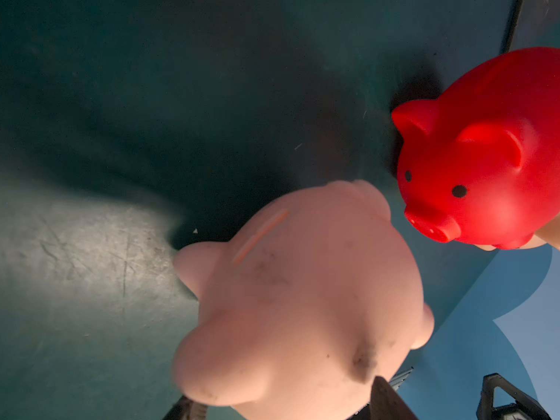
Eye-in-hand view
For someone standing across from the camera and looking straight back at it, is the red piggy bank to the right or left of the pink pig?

left

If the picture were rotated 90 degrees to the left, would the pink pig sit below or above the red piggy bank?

below

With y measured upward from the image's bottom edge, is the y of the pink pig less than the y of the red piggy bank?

yes

